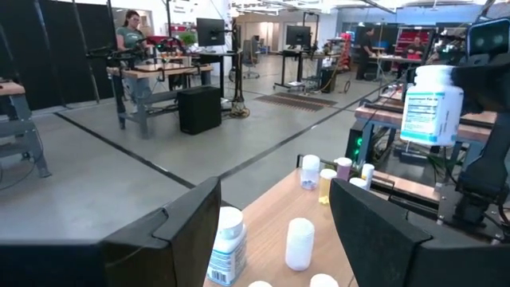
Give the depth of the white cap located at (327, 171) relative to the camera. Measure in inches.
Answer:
The depth is 18.0 in.
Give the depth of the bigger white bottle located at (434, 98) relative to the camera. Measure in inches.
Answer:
The depth is 11.5 in.
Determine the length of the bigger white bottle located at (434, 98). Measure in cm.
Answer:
9.8 cm end to end.
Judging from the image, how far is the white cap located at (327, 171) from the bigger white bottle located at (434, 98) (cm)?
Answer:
My estimate is 20.8 cm.
